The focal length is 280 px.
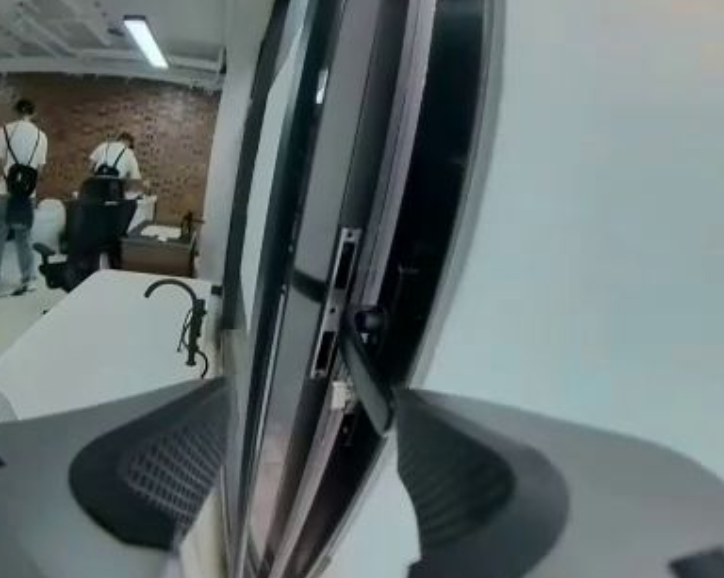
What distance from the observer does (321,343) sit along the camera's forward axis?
289 mm

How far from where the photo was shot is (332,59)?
198 mm

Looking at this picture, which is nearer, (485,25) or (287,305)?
(485,25)

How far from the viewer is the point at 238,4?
1442 millimetres

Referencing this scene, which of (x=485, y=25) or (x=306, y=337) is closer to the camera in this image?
(x=485, y=25)

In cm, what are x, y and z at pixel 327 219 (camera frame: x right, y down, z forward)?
(-3.1, -6.3, 24.8)

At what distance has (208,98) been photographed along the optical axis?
9.888 feet

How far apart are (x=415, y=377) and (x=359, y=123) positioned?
0.772ft

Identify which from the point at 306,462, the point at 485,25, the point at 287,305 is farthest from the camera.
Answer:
the point at 306,462

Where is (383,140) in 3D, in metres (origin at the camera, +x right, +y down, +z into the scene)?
(0.023, -0.135, 0.237)

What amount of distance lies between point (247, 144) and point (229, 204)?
3.972 ft

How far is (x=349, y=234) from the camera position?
0.258 meters

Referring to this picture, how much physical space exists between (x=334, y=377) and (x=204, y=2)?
3.324 metres

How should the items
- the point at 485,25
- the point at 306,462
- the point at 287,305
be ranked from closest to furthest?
the point at 485,25
the point at 287,305
the point at 306,462

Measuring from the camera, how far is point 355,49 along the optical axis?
19.9 cm

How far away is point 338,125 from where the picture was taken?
22.1 cm

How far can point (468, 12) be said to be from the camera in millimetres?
164

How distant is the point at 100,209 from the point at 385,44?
2026 mm

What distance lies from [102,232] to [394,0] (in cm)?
212.1

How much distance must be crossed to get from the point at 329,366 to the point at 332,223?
0.151 m

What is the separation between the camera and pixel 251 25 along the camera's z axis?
176.1 centimetres

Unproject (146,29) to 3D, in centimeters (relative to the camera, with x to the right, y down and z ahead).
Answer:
(-185.7, -229.4, 140.3)
